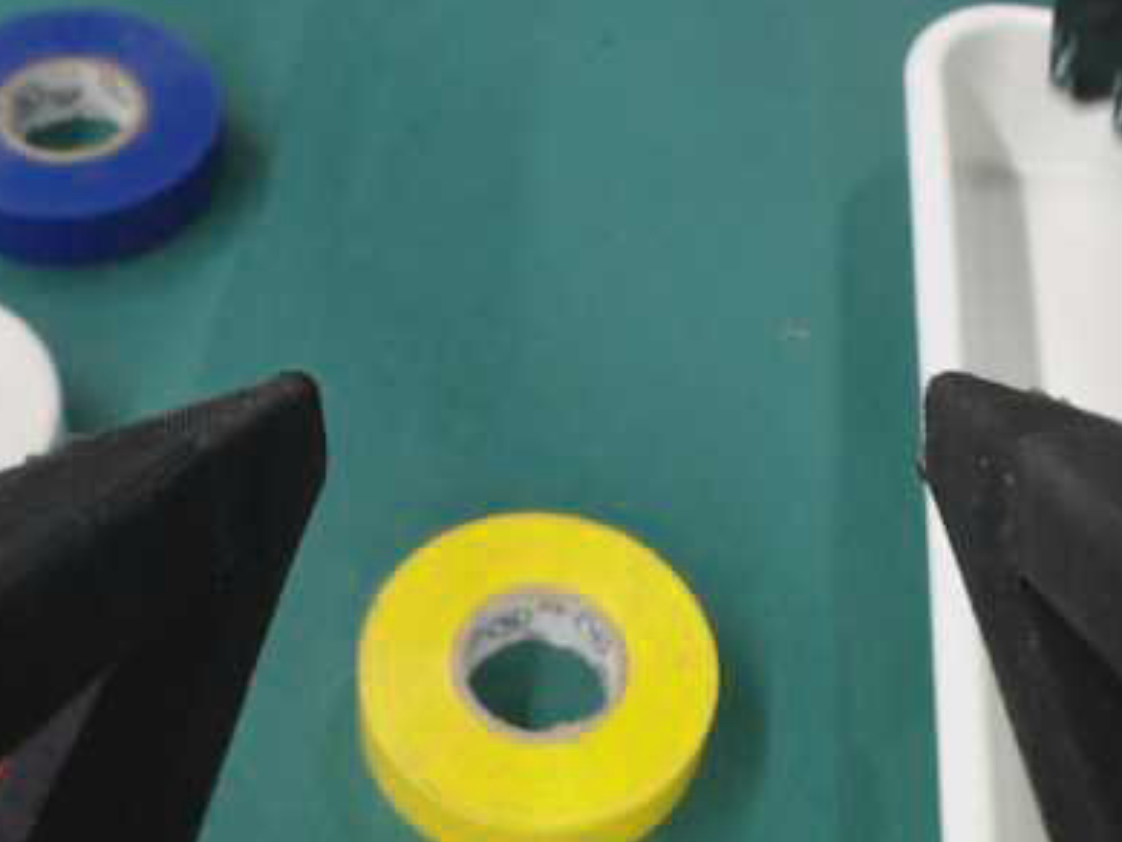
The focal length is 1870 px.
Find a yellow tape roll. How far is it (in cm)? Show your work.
Location: (503, 794)
Edge pixels: (361, 692), (716, 692)
Apparent size = 716 − 361 = 355 px
True size ≈ 7.1 cm
Depth = focal length × true size / apparent size = 1870 × 7.1 / 355 = 37.4 cm
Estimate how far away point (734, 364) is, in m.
0.458
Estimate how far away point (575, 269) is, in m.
0.471
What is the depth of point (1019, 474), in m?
0.128
